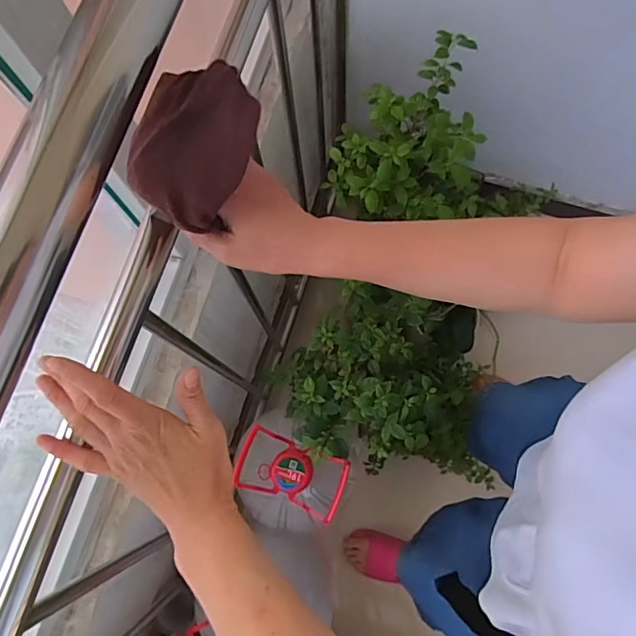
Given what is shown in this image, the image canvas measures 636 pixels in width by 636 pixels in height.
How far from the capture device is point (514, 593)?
44.7 centimetres

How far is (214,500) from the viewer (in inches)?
14.05

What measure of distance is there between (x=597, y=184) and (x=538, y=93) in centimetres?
32.8

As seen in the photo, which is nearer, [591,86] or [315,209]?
[591,86]

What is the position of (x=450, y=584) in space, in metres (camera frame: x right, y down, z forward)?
(0.153, 0.309, 0.580)

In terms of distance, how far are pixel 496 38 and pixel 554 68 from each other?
0.496 feet

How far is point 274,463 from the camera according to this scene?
85.3 cm

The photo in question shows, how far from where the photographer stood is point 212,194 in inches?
13.37

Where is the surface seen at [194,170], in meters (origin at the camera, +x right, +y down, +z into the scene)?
(-0.084, -0.100, 0.341)

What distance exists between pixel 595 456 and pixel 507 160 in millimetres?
1242

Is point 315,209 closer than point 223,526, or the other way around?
point 223,526

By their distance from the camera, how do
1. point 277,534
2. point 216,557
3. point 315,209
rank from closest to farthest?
point 216,557 → point 277,534 → point 315,209

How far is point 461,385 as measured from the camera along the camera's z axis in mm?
1195

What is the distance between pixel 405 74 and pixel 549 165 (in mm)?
501

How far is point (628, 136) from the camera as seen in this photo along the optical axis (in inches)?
48.22

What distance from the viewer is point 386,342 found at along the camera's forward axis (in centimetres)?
82.8

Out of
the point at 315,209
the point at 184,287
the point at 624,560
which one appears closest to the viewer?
the point at 624,560

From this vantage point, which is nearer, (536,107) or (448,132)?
(448,132)

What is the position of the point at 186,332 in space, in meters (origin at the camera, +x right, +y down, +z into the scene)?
(-0.218, 0.023, 0.827)

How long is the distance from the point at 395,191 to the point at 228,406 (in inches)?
25.28

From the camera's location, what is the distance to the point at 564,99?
1.186 m

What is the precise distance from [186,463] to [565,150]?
131.1cm

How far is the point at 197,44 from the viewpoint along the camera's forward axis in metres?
1.060
